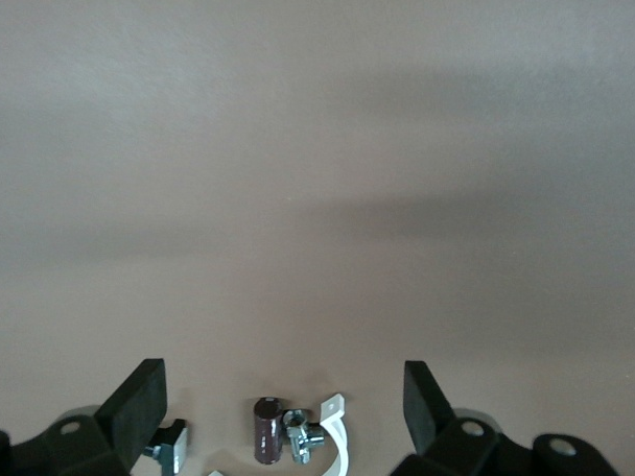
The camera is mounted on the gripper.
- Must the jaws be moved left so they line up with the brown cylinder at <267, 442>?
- Yes
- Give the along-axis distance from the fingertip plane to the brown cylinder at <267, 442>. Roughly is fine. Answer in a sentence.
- The along-axis distance from the fingertips to the brown cylinder at <267, 442> works out to 22 centimetres.
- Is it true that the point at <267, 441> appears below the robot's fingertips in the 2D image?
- Yes.
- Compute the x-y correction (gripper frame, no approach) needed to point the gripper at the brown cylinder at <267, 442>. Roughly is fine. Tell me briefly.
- Shift 3 centimetres to the left and 17 centimetres down.
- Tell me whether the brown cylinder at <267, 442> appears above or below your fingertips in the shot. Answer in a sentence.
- The brown cylinder at <267, 442> appears below the fingertips in the shot.
